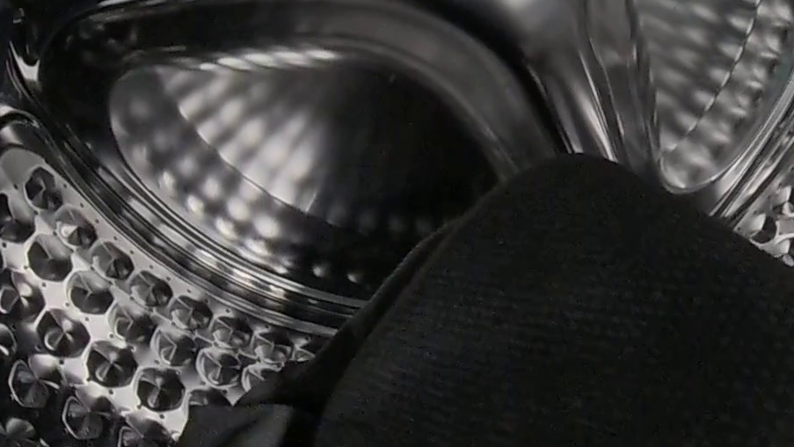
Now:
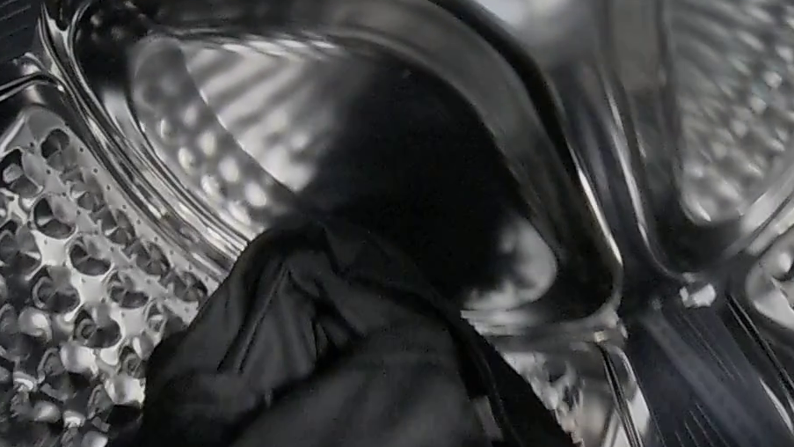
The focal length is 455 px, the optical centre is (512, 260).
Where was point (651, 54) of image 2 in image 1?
[623, 35]
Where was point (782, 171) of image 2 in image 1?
[748, 136]
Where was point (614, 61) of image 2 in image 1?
[591, 45]
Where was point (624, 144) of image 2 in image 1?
[604, 123]
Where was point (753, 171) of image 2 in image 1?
[720, 138]
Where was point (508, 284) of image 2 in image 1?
hidden
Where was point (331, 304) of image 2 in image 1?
moved
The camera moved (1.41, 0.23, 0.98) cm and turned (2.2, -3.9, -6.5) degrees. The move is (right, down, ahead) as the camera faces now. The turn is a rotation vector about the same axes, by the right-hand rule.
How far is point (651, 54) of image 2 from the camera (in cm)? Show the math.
Same point in image 1: (623, 35)
Lens distortion: too large to triangulate
Depth ≈ 20.4 cm
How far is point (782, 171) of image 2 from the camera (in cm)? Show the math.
Same point in image 1: (748, 136)
Lens distortion: too large to triangulate
Depth ≈ 26.3 cm
